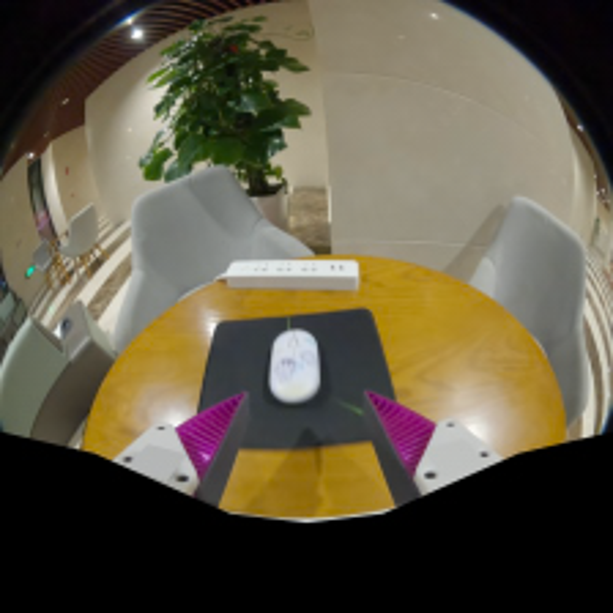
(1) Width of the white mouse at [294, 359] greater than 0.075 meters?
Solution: no
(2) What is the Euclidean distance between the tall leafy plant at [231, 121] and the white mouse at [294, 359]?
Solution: ~131.2 centimeters
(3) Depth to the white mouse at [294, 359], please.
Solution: Approximately 28.1 centimeters.
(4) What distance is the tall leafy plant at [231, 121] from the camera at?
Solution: Roughly 95.1 centimeters.
